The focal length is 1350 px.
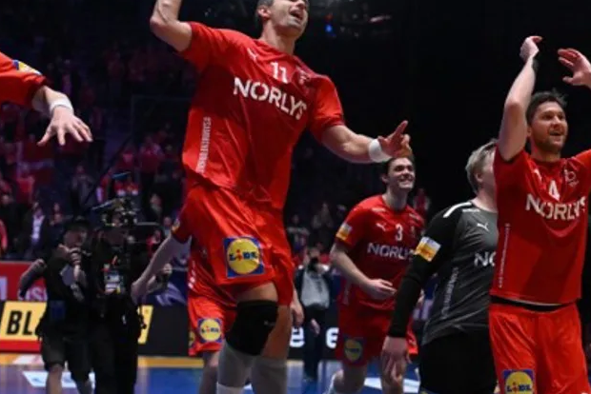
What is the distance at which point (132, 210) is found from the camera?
11.5m

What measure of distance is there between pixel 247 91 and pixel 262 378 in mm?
1603

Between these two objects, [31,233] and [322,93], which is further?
[31,233]

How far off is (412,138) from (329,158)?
236 cm

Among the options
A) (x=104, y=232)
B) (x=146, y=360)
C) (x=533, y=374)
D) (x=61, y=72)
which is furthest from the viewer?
(x=61, y=72)

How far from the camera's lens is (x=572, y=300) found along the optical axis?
6.67 m

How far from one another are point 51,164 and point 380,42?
29.2ft

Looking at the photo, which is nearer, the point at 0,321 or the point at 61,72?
the point at 0,321

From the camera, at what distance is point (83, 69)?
3083 cm

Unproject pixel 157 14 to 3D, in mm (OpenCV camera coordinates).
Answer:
(-699, -929, 6941)

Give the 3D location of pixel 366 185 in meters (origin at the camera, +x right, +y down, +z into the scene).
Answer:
(1.58, -0.26, 29.88)

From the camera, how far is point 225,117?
715cm

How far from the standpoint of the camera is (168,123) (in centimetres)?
3021

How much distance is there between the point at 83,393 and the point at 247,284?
214 inches

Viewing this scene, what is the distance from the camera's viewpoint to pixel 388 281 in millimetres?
10206

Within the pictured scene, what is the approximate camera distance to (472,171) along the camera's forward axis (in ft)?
27.0

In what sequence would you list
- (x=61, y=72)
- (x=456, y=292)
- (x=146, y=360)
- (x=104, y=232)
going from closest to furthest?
1. (x=456, y=292)
2. (x=104, y=232)
3. (x=146, y=360)
4. (x=61, y=72)

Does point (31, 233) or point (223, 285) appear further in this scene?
point (31, 233)

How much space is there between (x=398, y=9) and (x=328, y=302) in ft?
45.3

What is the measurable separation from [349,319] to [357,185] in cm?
1915

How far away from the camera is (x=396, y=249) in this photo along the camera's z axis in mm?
10177

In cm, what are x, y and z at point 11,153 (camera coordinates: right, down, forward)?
(-562, -86, 2722)

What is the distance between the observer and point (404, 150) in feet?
27.4
